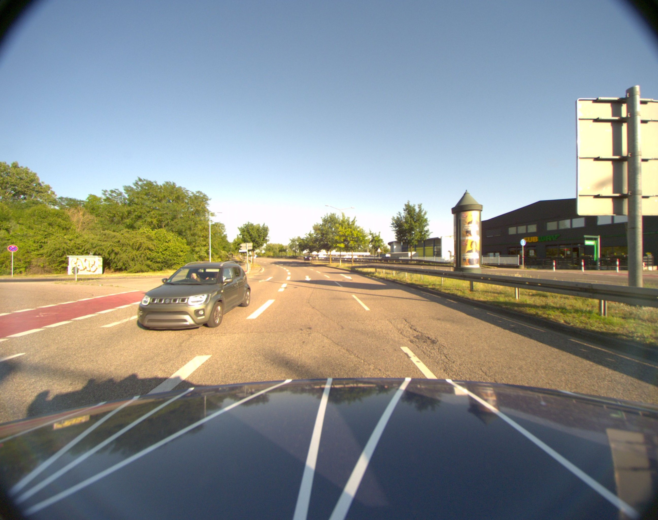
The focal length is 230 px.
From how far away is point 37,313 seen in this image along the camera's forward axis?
7694mm

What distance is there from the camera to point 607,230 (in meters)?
23.8

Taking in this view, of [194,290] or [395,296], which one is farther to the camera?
[395,296]

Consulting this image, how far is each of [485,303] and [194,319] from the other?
7934mm

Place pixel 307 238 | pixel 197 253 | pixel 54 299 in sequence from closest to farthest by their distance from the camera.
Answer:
pixel 54 299, pixel 197 253, pixel 307 238

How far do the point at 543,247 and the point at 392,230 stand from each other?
19265 millimetres

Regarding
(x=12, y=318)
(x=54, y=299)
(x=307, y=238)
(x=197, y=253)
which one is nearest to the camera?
(x=12, y=318)

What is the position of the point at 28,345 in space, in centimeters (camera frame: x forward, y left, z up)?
(491, 640, -175)

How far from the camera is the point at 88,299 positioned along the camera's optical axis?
1037 cm

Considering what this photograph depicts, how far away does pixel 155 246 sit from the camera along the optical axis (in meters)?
29.3

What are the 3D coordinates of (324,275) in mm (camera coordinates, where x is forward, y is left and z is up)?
(22297, 577, -1205)

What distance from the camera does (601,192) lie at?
19.7 ft

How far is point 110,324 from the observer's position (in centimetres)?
640

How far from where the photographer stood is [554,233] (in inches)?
1107

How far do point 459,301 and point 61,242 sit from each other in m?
38.6

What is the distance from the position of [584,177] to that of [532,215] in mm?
31738

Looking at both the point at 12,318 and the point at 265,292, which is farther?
the point at 265,292

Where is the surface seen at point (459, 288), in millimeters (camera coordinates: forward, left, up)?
(10153, -5672, -1147)

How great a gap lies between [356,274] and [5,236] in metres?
38.4

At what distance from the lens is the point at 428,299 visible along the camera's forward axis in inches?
342

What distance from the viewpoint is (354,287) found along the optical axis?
13.1m

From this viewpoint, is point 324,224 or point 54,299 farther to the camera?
point 324,224

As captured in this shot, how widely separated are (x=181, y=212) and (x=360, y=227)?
1107 inches
